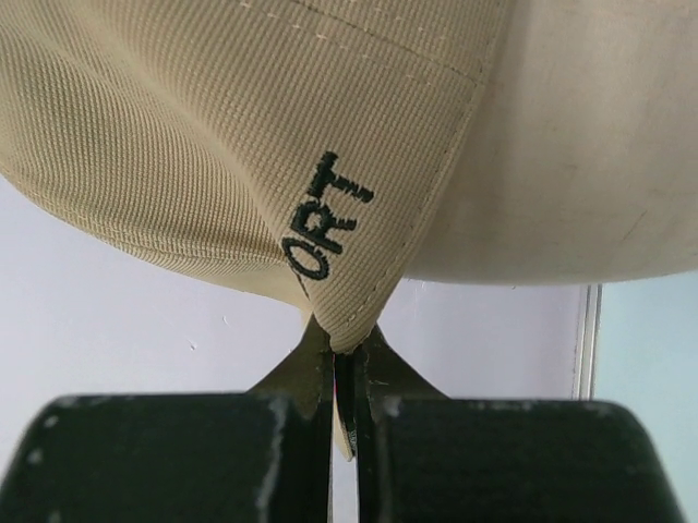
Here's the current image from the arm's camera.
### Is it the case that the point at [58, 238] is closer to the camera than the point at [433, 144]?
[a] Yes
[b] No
[b] No

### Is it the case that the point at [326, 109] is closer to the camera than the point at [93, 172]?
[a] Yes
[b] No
[a] Yes

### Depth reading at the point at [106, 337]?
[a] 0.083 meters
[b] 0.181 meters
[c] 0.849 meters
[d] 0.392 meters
[d] 0.392 meters

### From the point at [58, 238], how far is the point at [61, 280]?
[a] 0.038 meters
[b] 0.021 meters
[a] 0.038 meters

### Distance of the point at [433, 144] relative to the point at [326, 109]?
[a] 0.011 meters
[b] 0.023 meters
[b] 0.023 meters

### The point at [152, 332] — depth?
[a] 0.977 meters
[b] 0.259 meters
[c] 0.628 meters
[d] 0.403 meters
[d] 0.403 meters

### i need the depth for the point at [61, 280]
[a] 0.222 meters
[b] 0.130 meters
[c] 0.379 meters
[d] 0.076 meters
[c] 0.379 meters

